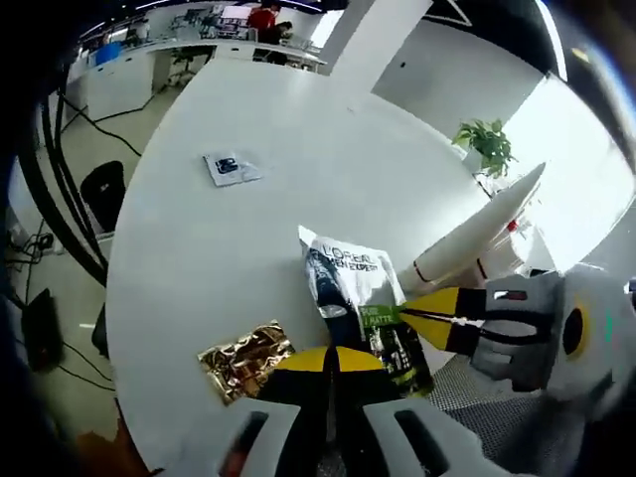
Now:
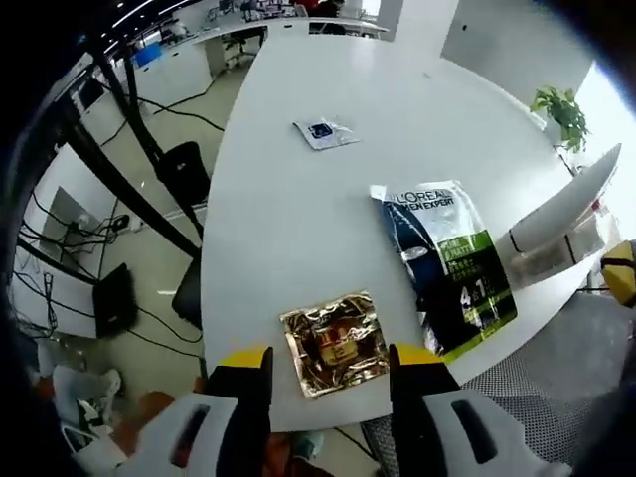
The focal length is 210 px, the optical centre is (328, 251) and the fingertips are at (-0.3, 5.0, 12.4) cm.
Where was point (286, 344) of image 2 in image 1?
[209, 383]
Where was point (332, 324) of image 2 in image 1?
[248, 357]
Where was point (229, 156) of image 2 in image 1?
[138, 186]
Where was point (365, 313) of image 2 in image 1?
[278, 341]
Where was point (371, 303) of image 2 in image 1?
[281, 331]
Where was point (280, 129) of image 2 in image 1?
[188, 162]
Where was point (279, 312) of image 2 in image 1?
[197, 352]
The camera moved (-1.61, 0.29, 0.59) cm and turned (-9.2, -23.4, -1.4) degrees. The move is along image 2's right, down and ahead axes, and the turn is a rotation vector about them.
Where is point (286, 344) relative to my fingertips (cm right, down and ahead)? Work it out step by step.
Match in image 1: (209, 383)
Lens distortion: too large to triangulate
Depth by eye ≈ 12.9 cm
Right of the camera ≈ -2.8 cm
Down from the camera ≈ 6.2 cm
Offset = (right, down, depth) − fingertips = (-2.8, 6.2, 12.9) − (-0.3, 5.0, 12.4) = (-2.5, 1.2, 0.5) cm
Between the fingers? maybe
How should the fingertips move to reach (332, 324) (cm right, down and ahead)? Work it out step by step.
Match in image 1: (248, 357)
Lens distortion: too large to triangulate
Depth by eye ≈ 13.6 cm
Right of the camera ≈ 0.3 cm
Down from the camera ≈ 4.9 cm
Offset = (right, down, depth) − fingertips = (0.3, 4.9, 13.6) − (-0.3, 5.0, 12.4) = (0.6, -0.1, 1.2) cm
Between the fingers? maybe
